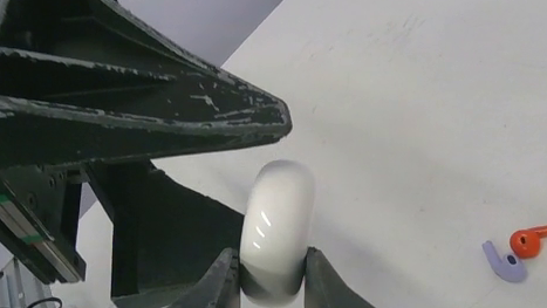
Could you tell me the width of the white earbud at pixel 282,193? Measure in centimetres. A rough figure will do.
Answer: approx. 2 centimetres
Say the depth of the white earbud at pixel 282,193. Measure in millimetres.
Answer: approx. 135 millimetres
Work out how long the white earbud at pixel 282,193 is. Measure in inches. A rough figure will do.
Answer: approx. 2 inches
